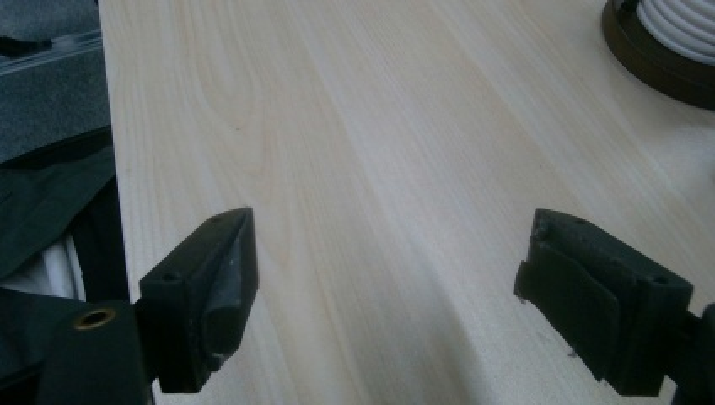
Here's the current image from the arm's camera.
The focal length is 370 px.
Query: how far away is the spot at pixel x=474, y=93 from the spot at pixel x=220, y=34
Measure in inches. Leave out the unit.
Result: 5.9
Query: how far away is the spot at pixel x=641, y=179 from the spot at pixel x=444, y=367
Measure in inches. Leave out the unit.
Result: 4.9
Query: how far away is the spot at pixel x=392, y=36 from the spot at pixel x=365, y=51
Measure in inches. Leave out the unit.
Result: 0.8
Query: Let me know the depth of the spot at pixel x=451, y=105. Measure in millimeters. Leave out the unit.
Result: 187
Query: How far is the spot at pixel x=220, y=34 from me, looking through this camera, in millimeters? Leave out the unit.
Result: 216
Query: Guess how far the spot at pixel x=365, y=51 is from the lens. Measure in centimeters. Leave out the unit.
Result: 20.6
